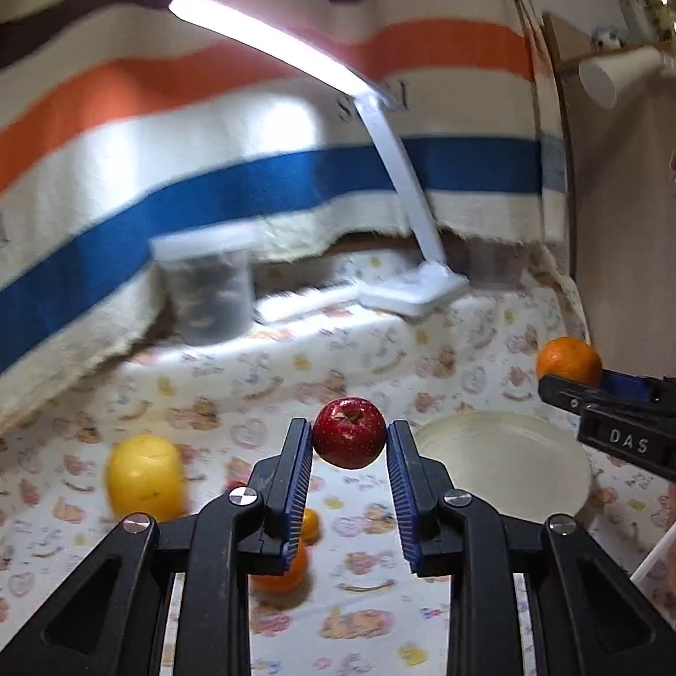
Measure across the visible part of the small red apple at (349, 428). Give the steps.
True size: about 2.6 cm
Edges: (349, 396), (349, 470)
Size in pixels = 470 - 396 = 74 px
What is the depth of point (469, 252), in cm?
43.6
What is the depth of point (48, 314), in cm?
21.9
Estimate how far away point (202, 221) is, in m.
0.34
